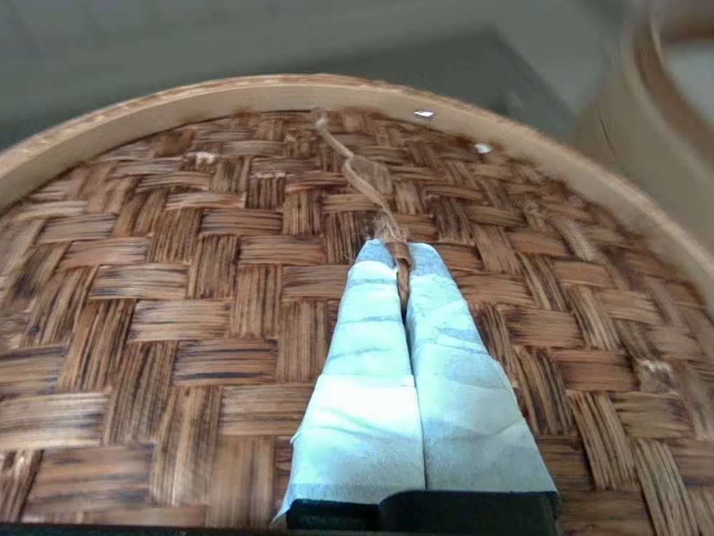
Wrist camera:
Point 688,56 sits 30 cm from the camera.
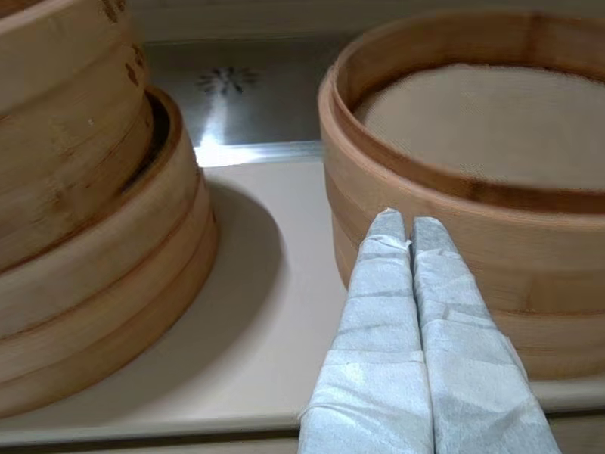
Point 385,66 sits 40 cm from the camera.
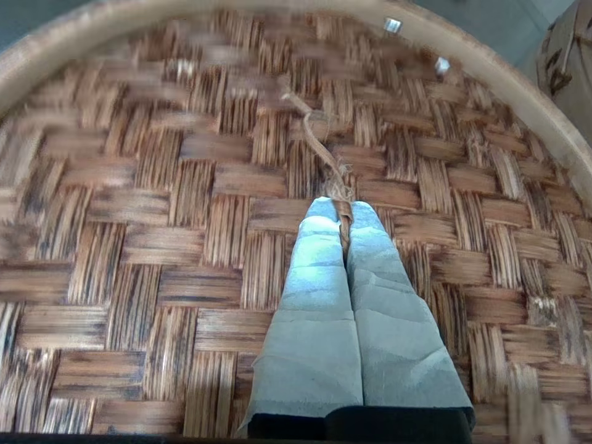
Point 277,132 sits 16 cm from the camera.
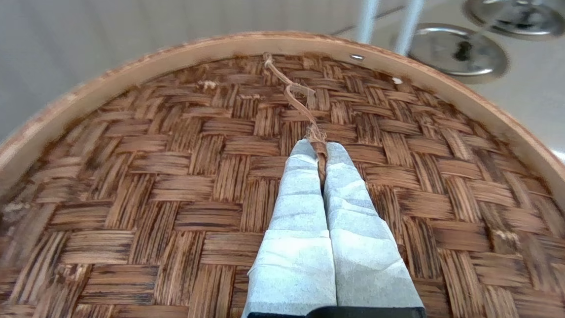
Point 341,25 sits 80 cm from the camera.
